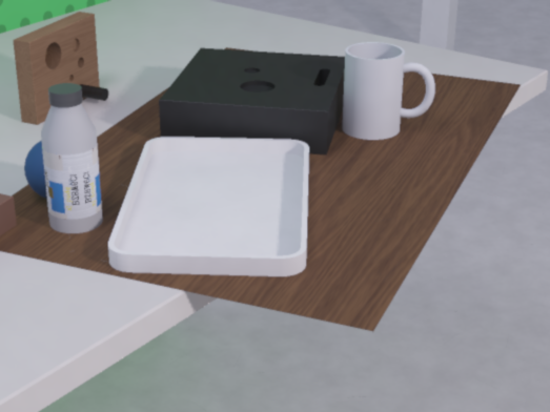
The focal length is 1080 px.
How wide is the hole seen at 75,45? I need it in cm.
1.6
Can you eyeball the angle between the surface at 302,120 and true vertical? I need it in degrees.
0
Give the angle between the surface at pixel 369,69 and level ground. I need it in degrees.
90
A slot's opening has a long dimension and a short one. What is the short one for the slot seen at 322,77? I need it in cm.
1.3
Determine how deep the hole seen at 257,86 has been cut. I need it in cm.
0.5
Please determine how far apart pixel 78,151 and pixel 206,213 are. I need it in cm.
14.3
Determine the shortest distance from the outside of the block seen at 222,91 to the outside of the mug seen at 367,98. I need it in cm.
0.6
